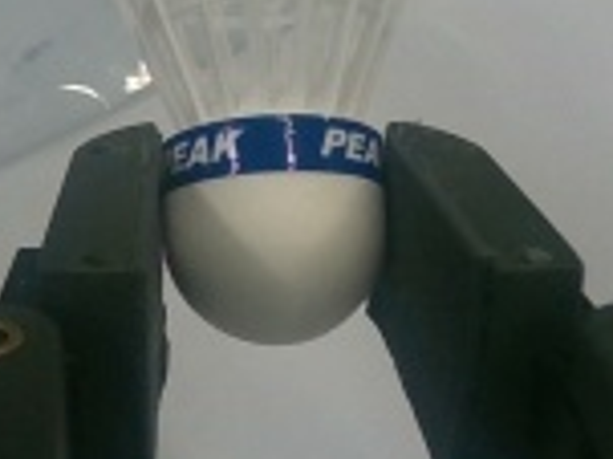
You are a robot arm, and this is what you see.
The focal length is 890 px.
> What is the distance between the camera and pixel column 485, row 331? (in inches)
3.0 inches
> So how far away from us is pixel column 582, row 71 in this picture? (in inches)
11.2 inches
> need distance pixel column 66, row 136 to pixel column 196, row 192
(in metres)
0.186 metres
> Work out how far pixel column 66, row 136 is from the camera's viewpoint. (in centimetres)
26.9 centimetres
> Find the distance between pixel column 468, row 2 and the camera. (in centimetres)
29.9 centimetres
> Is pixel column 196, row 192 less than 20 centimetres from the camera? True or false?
true
